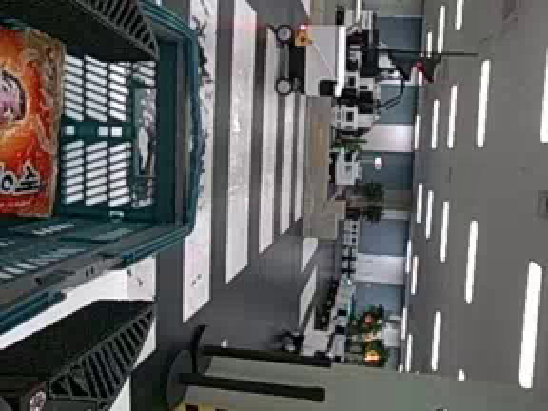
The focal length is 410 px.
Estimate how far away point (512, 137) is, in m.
4.860
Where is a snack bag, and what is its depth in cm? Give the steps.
Pixel: (14, 58)
Endpoints: (14, 31), (14, 214)
Size in the image = 214 − 31 = 183 px
Physical size ≈ 14.7 cm
Distance = focal length × physical size ÷ size in the image = 410 × 14.7 ÷ 183 = 32.9 cm
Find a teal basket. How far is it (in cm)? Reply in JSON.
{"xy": [132, 130], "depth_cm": 41.6}
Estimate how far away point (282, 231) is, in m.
5.200
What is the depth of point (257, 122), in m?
3.845
